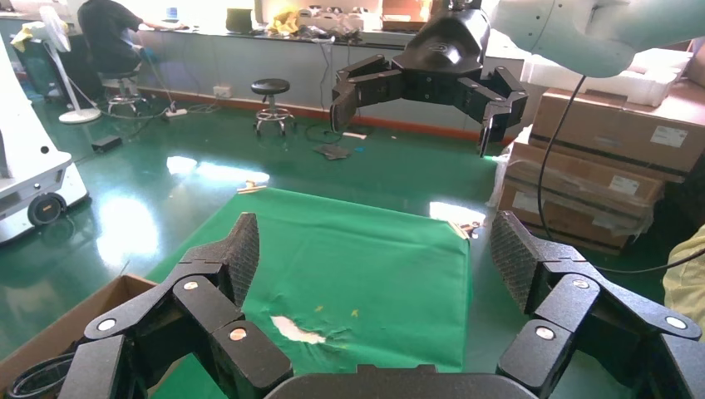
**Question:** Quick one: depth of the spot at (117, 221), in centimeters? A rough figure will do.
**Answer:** 207 cm, roughly.

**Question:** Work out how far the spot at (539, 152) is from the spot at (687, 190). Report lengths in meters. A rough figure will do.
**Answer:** My estimate is 0.64 m.

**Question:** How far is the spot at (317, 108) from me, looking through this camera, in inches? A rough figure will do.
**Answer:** I'd say 136 in.

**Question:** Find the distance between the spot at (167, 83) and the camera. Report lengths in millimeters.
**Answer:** Its depth is about 3815 mm.

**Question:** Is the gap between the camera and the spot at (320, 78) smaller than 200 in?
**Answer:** Yes.

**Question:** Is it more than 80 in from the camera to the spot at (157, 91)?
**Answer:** Yes.

